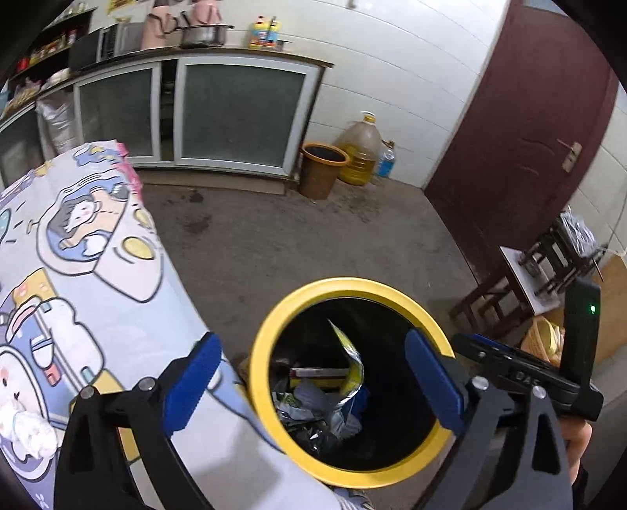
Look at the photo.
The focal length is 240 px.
Say the depth of the bin @ (270, 341). Round it. Answer: approximately 10 inches
Who's closer to the camera, point (263, 170) or the bench @ (118, 298)? Answer: the bench @ (118, 298)
Estimate how far from the lens point (363, 152) is. Round it. Answer: approximately 56 inches
